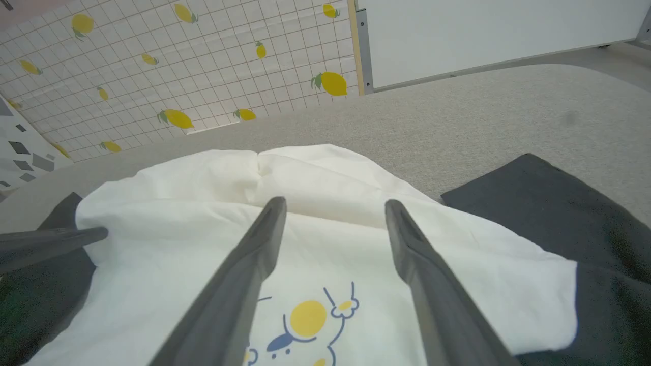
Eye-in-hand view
The spot at x=565, y=290 appears at a camera distance of 12.8 centimetres.
Given the spot at x=563, y=160 and the spot at x=328, y=30, the farther one from the lens is the spot at x=328, y=30.
The estimated distance from the spot at x=328, y=30 to the spot at x=563, y=160 is 72.4 centimetres.
Measured point to point, the spot at x=226, y=21 and the spot at x=533, y=310 are 90.0 centimetres apart.
The distance from the camera to the spot at x=48, y=66 is 78.1 centimetres.
The segment joining the spot at x=551, y=85 and the spot at x=565, y=290 has a length of 29.5 centimetres.
Along the camera's viewing axis, the spot at x=533, y=310 is 12.6 centimetres out.
The spot at x=226, y=21 has a depth from the camera of 72.7 centimetres.
